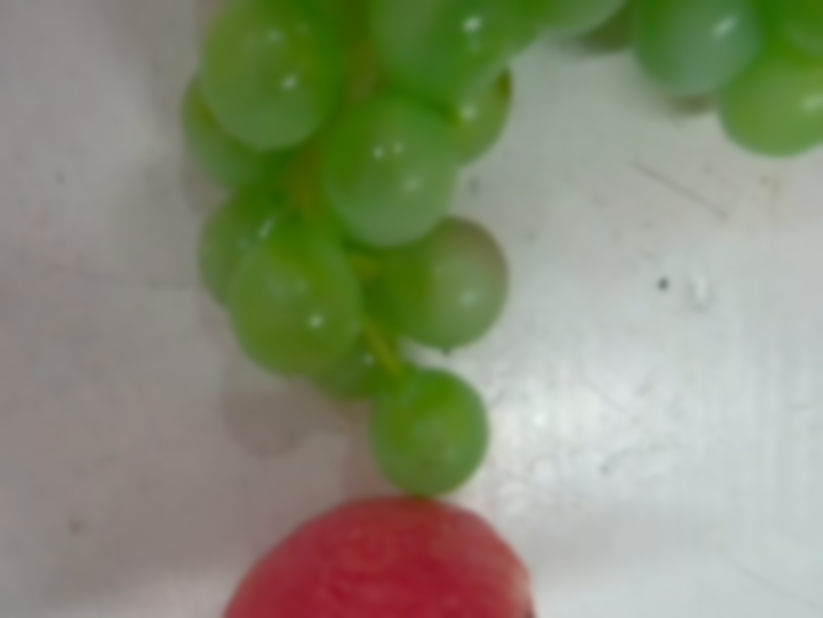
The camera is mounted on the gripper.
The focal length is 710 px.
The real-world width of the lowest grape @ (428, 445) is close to 18 millimetres.
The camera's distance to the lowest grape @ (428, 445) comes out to 108 millimetres.
